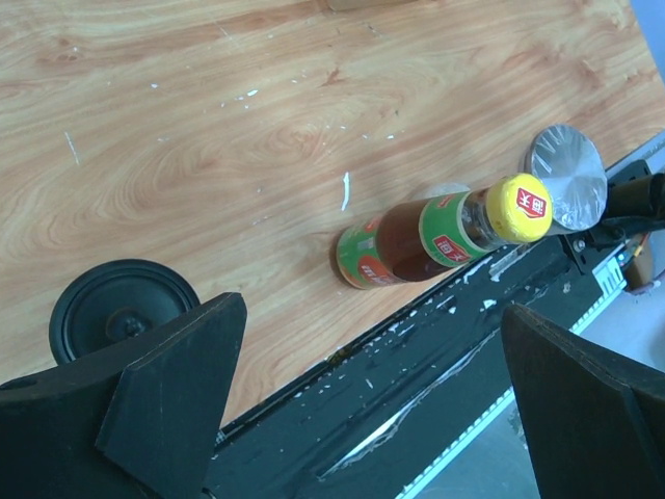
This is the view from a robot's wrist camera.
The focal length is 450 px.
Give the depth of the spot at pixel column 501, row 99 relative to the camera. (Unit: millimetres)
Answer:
467mm.
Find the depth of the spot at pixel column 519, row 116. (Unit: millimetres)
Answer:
474mm.
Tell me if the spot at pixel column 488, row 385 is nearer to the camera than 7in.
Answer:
Nope.
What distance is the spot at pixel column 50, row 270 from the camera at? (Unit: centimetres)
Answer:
29.3cm.
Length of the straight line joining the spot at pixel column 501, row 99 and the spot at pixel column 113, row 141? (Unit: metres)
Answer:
0.372m.
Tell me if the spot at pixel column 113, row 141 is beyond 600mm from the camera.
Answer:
Nope.
